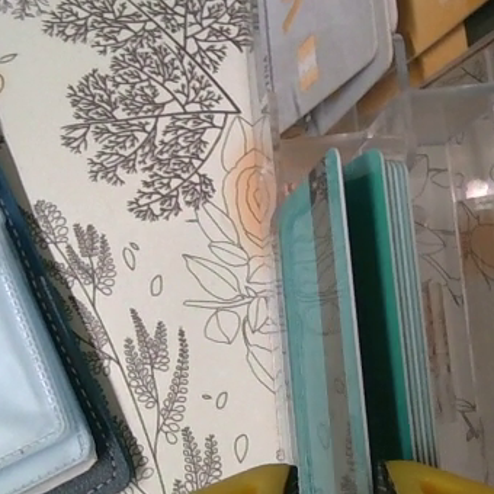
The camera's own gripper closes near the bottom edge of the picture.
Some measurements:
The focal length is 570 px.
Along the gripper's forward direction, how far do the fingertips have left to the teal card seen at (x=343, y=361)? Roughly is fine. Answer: 11 millimeters
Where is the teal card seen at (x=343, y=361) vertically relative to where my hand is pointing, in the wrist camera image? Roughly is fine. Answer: 17 millimeters up
